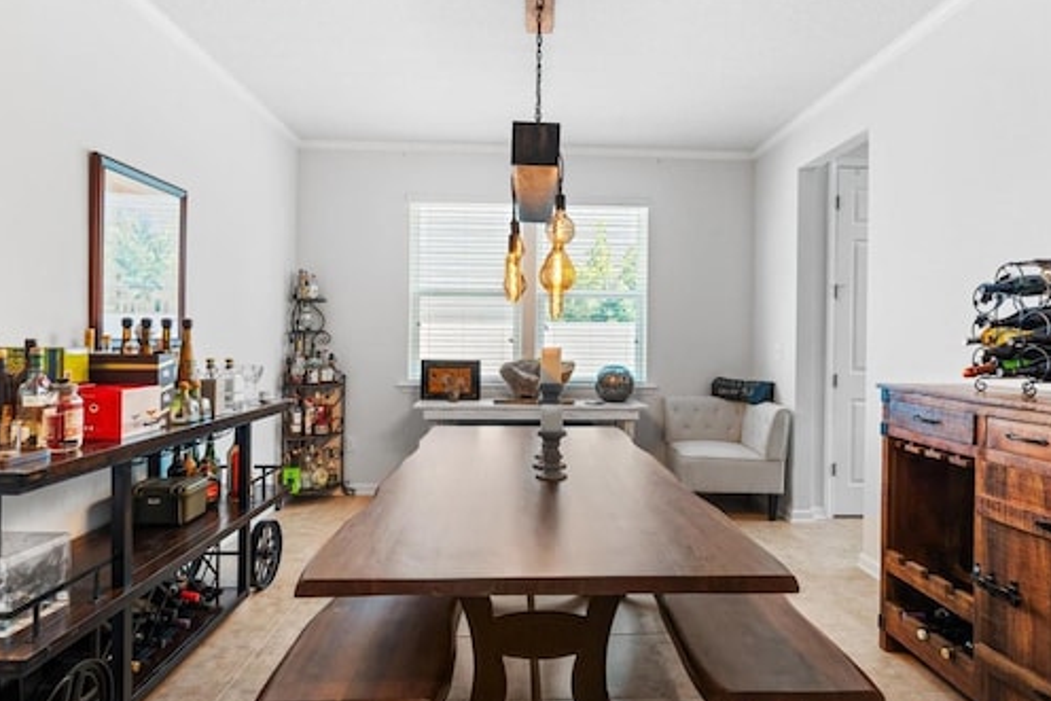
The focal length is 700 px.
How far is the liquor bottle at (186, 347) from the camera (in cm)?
280.5
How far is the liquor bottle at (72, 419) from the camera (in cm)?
199.8
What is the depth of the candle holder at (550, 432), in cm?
232.8
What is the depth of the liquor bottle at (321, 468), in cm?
505.1
